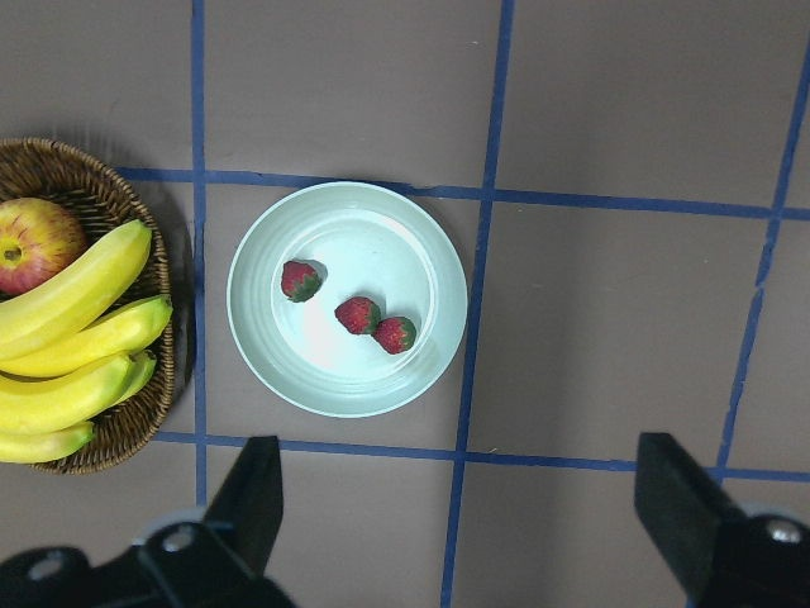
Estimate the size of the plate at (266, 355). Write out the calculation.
Physical span ≈ 19.7 cm
Edges: (227, 299), (467, 299)
Span in the image = 467 − 227 = 240 px
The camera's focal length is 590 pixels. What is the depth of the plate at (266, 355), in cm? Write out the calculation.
Depth = focal length × physical span / span in the image = 590 × 19.7 / 240 = 48.4 cm
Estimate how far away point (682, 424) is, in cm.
53.1
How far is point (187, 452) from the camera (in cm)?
54.5
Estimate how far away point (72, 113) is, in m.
0.47
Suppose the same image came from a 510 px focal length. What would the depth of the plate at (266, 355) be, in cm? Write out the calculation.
Depth = focal length × physical span / span in the image = 510 × 19.7 / 240 = 41.9 cm
